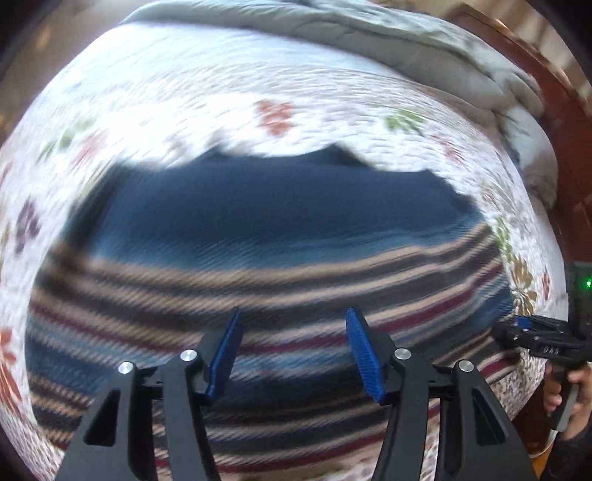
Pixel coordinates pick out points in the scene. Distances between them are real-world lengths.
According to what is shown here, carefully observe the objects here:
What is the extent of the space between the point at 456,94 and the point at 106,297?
79.8cm

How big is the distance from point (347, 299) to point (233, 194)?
11.2 centimetres

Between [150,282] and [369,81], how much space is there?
51.9 cm

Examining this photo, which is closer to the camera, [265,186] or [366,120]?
[265,186]

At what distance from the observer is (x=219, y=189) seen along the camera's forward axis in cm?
16.3

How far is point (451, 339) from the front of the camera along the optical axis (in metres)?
0.144

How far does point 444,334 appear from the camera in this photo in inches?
5.68

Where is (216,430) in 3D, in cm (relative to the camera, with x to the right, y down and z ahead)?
(-4.7, 10.6, 9.7)

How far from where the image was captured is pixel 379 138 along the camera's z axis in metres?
0.283

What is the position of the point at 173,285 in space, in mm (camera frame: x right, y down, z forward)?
(-80, 22, 132)

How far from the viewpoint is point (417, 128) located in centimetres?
31.8

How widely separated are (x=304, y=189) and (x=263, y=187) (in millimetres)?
33

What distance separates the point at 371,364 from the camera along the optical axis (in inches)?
2.90

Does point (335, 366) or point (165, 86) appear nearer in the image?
point (335, 366)

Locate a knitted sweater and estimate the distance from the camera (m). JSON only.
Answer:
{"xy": [258, 221], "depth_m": 0.158}

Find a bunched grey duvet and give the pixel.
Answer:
(370, 33)

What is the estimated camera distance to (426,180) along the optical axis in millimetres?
225

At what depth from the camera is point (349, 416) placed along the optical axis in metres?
0.115
